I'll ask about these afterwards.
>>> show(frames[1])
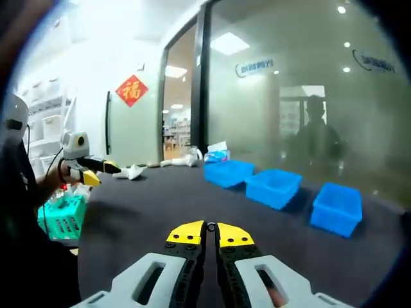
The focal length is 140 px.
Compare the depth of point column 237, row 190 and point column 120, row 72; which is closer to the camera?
point column 237, row 190
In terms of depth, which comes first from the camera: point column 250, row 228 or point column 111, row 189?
point column 250, row 228
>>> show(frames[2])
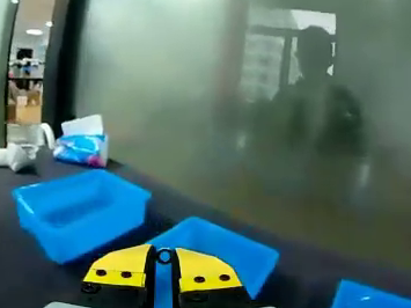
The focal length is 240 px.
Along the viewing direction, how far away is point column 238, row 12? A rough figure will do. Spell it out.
three hundred seventy-one millimetres
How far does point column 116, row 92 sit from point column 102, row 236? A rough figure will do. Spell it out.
three hundred ninety-six millimetres
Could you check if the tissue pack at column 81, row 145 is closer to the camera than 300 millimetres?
no
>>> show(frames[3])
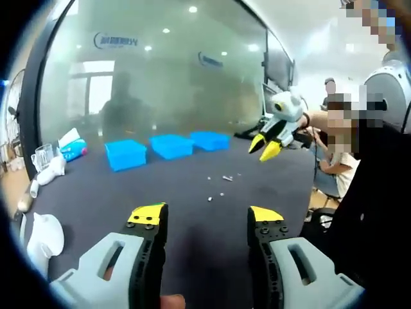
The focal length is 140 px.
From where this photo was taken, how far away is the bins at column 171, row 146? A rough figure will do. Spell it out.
four hundred thirty-one millimetres
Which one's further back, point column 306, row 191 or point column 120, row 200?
point column 306, row 191
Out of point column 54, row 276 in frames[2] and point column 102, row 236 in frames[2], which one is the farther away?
point column 102, row 236 in frames[2]
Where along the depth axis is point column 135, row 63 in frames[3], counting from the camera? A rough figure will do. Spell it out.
four hundred ninety-three millimetres
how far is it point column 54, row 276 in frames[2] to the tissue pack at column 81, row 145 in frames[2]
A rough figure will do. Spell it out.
three hundred forty-five millimetres
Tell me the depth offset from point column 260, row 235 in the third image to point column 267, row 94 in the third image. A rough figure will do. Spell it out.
eight hundred eight millimetres
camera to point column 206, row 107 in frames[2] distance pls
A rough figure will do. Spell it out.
four hundred thirty-nine millimetres
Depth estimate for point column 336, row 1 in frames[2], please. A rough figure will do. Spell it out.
two hundred eighty-five millimetres
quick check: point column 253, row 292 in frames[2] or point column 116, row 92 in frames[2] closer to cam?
point column 253, row 292 in frames[2]
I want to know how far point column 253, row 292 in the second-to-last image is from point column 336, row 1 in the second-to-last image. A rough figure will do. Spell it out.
three hundred ninety-seven millimetres
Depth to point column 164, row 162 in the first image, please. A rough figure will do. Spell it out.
six hundred fifty-eight millimetres
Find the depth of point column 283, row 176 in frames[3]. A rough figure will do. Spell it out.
three hundred fifty-three millimetres
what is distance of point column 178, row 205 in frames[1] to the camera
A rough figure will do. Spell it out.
three hundred eleven millimetres
